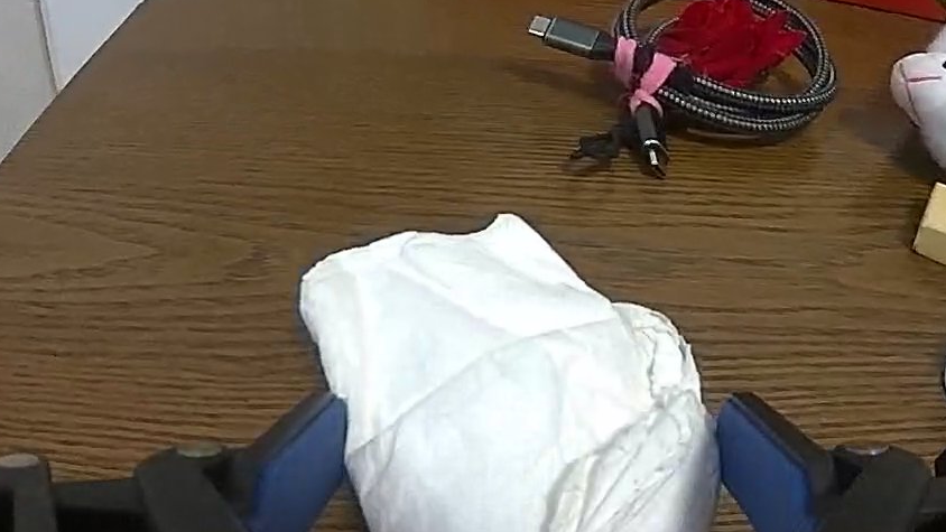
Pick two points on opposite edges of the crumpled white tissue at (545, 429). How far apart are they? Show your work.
True size: about 6.6 cm
Endpoints: (353, 485), (701, 385)
Size in the image = sqrt((701 - 353)^2 + (485 - 385)^2) = 362 px
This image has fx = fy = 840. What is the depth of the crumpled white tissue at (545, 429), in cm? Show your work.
Distance from the camera = focal length * true size / size in the image = 840 * 6.6 / 362 = 15.3 cm
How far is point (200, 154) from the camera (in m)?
0.261
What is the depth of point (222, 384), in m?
0.185
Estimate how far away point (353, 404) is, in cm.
14.9
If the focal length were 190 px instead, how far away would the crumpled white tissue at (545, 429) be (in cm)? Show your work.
Distance from the camera = focal length * true size / size in the image = 190 * 6.6 / 362 = 3.5 cm
